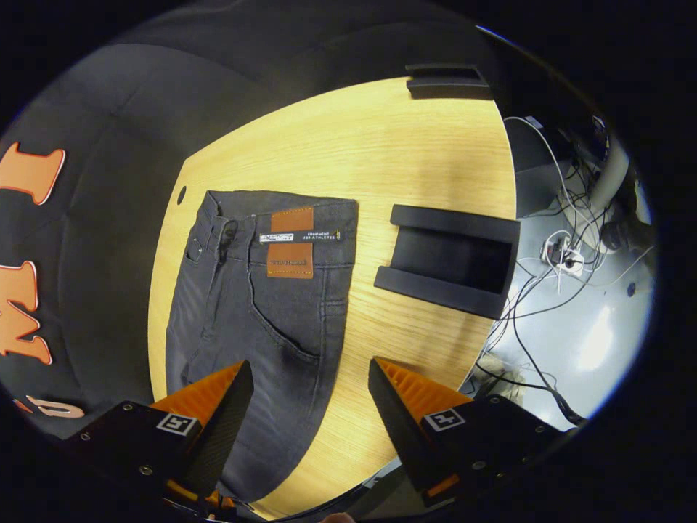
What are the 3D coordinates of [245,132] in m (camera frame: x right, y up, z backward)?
(-0.173, 0.272, -0.333)

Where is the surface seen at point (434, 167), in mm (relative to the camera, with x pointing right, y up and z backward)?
(64, 74, -144)

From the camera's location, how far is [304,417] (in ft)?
0.499

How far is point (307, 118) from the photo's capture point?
23.9 cm

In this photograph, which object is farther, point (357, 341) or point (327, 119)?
point (327, 119)

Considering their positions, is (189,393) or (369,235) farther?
(369,235)

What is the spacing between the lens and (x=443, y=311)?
0.409 feet

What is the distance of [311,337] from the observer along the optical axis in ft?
0.518

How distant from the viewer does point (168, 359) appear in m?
0.331

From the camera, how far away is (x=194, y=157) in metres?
0.501

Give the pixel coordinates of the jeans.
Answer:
[273, 218]

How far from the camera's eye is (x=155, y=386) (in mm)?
470

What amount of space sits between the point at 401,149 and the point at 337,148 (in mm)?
69

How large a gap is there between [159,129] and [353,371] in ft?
2.744

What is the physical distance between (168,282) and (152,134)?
1.770ft

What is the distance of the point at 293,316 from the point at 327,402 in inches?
3.30

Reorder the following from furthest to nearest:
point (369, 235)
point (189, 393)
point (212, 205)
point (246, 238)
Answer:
point (212, 205) > point (246, 238) > point (369, 235) > point (189, 393)

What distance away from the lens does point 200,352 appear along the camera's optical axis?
23.6 centimetres
